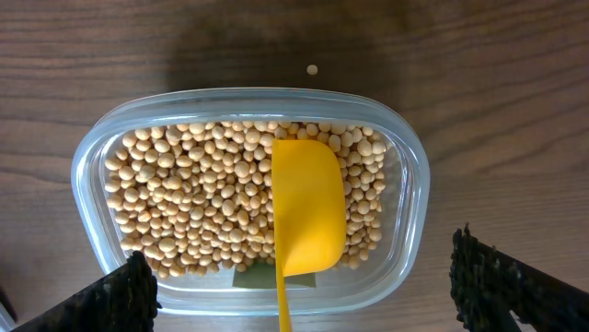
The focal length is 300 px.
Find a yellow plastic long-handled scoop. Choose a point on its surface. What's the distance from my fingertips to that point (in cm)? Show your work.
Where the fingertips would meet: at (291, 274), depth ≈ 9.5 cm
Yellow plastic long-handled scoop: at (307, 184), depth ≈ 13.4 cm
Ahead = object depth - fingertip depth = 13.4 - 9.5 = 3.9 cm
Right of the fingertips ≈ 0.7 cm
Down from the fingertips ≈ -2.6 cm
Total distance = sqrt(ahead^2 + right^2 + down^2) = sqrt(3.9^2 + 0.7^2 + (-2.6)^2) = 4.7 cm
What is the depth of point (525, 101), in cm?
18.9
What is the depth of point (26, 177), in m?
0.210
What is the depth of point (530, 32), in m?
0.172
